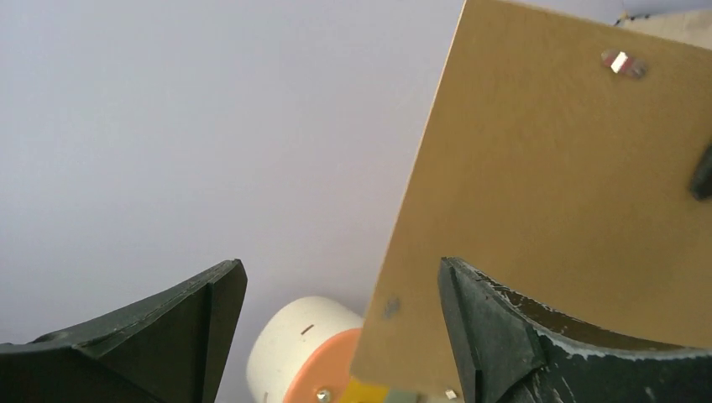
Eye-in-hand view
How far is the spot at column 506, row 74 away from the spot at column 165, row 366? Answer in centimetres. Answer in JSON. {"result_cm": 18.1}
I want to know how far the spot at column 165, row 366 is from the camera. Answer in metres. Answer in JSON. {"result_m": 0.090}
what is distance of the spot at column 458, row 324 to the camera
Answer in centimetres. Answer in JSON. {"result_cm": 13.3}
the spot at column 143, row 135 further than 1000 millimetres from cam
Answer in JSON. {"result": false}
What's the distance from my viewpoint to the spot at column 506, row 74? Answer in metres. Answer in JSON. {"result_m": 0.175}
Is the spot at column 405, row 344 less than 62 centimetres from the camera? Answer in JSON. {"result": true}
